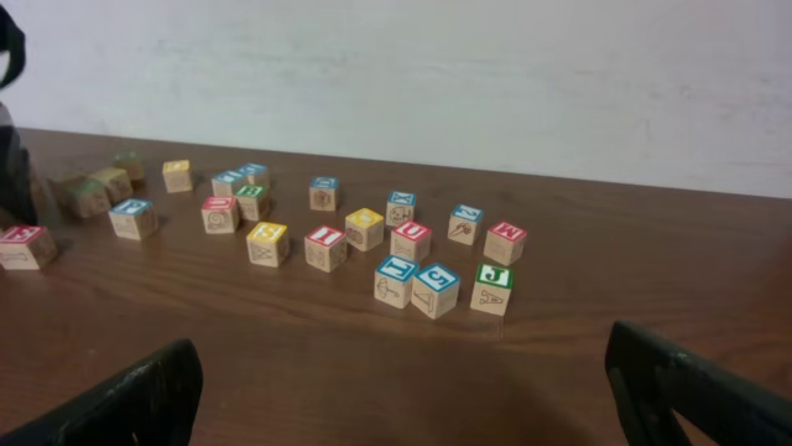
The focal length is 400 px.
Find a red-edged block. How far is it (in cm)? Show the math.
Location: (411, 236)
Edges: (391, 234), (430, 247)
Size in the image = sqrt((430 - 391)^2 + (247 - 234)^2) = 41 px
Real size ≈ 4.2 cm
Depth = focal length * real size / size in the image = 400 * 4.2 / 41 = 41.0 cm
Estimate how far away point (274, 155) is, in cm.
62.3
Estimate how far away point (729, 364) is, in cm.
31.5
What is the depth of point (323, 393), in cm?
27.6
